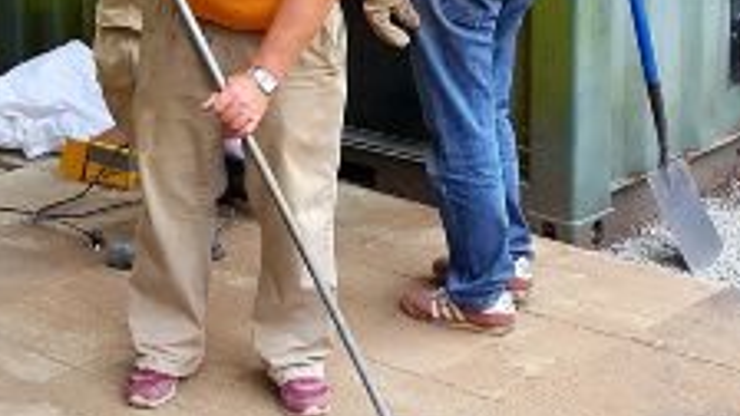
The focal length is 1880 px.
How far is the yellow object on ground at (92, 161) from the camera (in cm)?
621.5
